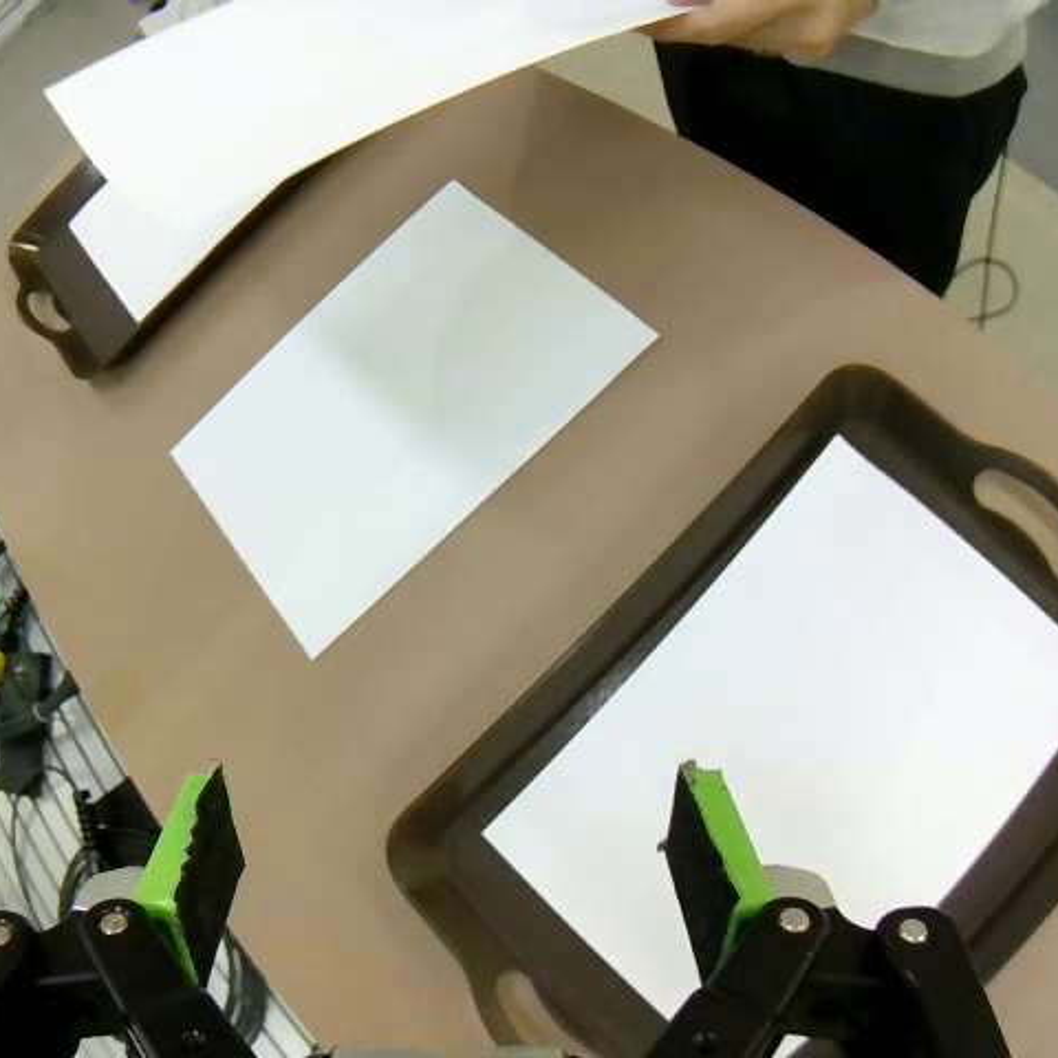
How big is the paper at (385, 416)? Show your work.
True size ≈ 29.4 cm
Edge pixels: (238, 554), (555, 258)
Size in pixels = √((555 − 238)² + (554 − 258)²) = 434 px
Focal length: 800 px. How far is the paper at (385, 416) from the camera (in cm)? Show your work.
Depth = focal length × true size / size in pixels = 800 × 29.4 / 434 = 54.2 cm
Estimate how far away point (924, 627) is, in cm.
37.1
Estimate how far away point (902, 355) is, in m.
0.414
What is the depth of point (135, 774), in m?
0.512
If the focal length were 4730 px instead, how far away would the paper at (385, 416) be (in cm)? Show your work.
Depth = focal length × true size / size in pixels = 4730 × 29.4 / 434 = 320.4 cm
